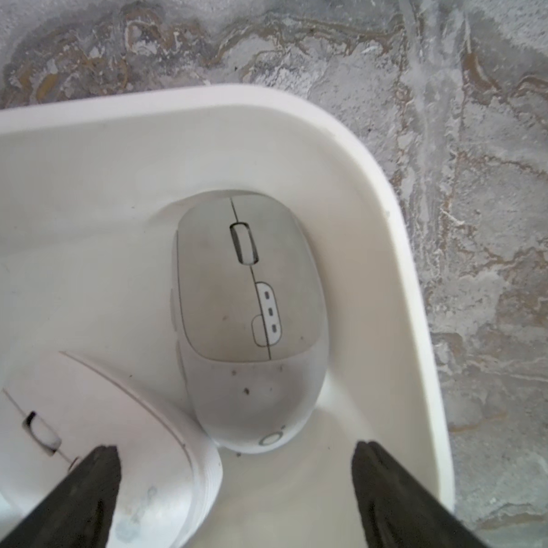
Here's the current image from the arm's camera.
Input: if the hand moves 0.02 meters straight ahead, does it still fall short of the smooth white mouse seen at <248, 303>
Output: yes
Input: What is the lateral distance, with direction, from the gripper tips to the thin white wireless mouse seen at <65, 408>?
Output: 0.066 meters to the left
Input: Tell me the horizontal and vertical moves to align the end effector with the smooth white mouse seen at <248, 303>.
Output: 0.005 meters to the right, 0.029 meters up
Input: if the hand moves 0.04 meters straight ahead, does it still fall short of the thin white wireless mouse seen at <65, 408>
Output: no
